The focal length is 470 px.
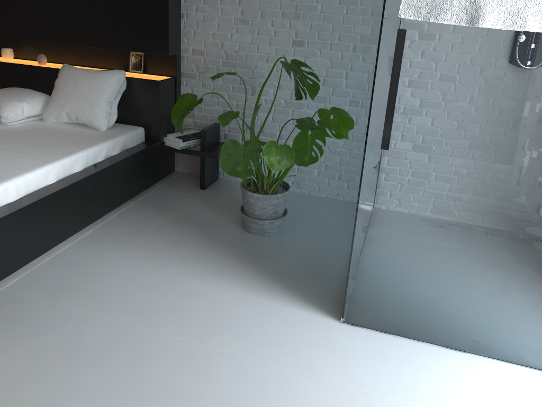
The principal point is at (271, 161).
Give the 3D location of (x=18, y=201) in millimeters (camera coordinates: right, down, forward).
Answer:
(-1233, 195, 2285)

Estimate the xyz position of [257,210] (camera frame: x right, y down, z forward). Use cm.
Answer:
(-8, 29, 276)

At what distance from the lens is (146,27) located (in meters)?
3.28

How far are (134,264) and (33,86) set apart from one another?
1.95m

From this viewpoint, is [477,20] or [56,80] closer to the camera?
[477,20]

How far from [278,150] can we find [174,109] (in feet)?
2.38

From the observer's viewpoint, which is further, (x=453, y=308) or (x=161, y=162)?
(x=161, y=162)

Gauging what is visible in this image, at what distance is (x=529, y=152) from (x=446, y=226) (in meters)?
0.40

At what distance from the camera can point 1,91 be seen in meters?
3.29

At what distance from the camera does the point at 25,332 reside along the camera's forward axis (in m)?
1.90

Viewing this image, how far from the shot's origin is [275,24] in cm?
319

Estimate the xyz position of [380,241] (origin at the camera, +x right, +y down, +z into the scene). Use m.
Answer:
(0.45, 0.33, 1.92)

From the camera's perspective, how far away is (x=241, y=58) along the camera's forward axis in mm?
3337

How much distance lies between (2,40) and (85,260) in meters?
2.39

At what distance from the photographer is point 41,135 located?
2982 mm

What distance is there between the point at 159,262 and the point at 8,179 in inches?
33.2

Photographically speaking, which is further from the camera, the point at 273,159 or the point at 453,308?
the point at 273,159

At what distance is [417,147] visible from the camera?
176 cm

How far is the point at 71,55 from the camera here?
3.66m

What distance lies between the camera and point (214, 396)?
1.66 metres

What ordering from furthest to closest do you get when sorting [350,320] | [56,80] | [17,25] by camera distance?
[17,25], [56,80], [350,320]

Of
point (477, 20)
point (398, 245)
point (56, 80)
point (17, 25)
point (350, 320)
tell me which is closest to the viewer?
point (477, 20)

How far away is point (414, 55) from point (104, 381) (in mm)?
1617
